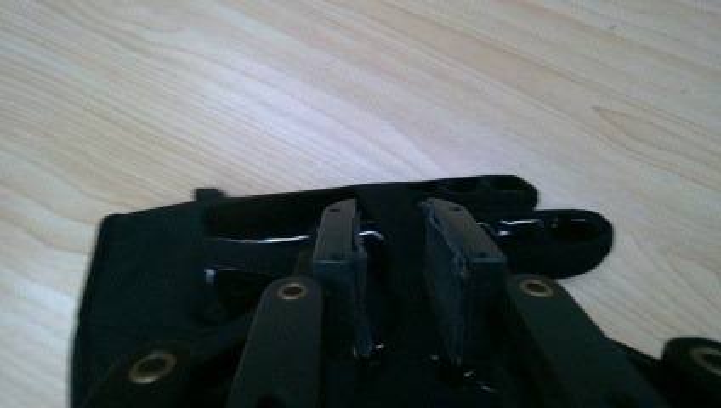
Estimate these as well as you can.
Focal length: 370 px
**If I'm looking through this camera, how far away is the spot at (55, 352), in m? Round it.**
The spot at (55, 352) sits about 0.16 m away.

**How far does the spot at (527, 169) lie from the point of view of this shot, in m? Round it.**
I'd say 0.17 m.

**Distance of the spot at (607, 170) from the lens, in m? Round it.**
Estimated at 0.17 m.

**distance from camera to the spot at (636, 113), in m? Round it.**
0.18 m from the camera.

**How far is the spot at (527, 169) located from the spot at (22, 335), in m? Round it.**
Estimated: 0.24 m.

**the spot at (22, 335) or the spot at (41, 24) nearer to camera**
The spot at (22, 335) is closest.

